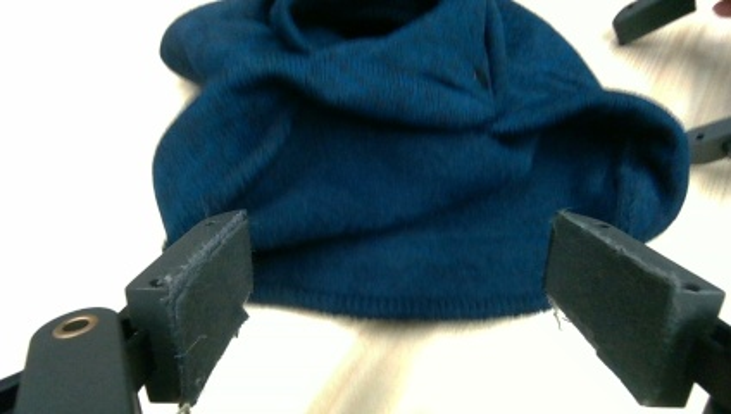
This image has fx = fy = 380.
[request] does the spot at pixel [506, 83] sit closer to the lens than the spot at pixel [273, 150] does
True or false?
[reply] false
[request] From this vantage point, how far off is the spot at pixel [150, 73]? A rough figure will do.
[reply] 21 cm
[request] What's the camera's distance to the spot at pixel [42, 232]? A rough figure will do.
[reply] 16 cm
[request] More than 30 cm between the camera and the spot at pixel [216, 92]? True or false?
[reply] false
